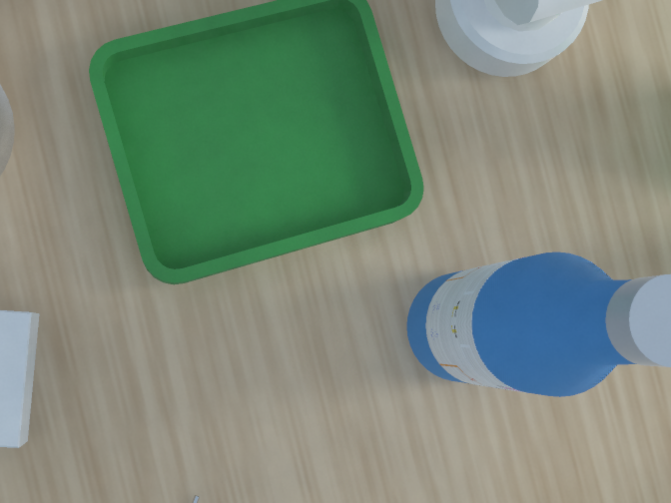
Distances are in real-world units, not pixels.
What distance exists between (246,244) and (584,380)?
0.681 ft

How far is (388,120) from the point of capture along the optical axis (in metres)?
0.536

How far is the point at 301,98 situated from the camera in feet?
1.770

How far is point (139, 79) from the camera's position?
0.525 metres

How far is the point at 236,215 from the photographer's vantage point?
528mm

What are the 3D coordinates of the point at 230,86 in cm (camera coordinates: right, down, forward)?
(-5.7, -8.9, 53.3)

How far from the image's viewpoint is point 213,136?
0.529 meters

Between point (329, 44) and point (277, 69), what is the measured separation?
0.107 feet

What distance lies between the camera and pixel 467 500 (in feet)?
1.772

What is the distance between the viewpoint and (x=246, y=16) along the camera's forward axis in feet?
1.709

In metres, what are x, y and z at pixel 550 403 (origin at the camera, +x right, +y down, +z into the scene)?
(0.120, 0.085, 0.553)

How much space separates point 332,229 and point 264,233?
0.038 metres

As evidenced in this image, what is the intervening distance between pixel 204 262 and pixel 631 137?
0.846 feet

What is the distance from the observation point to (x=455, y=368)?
18.90 inches

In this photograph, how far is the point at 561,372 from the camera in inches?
15.16

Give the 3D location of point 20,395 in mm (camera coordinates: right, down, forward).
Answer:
(-151, 69, 473)

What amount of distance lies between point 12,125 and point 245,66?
0.126 m
